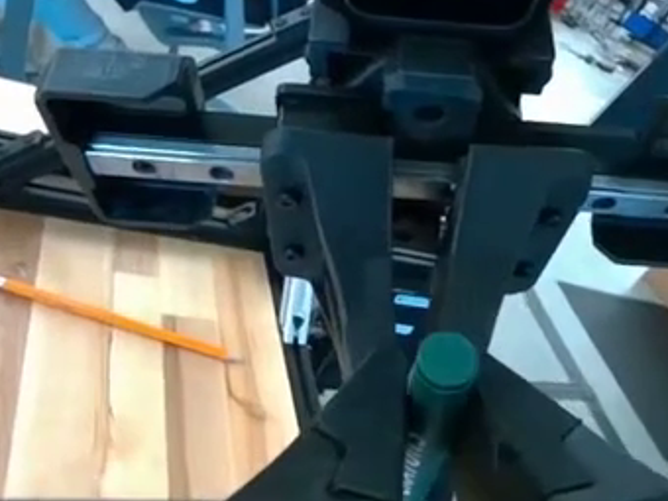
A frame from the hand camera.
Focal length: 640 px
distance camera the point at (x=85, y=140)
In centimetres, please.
16.7
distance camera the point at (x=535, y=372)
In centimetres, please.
212.4
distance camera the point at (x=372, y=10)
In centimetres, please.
14.5
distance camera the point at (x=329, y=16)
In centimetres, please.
15.0
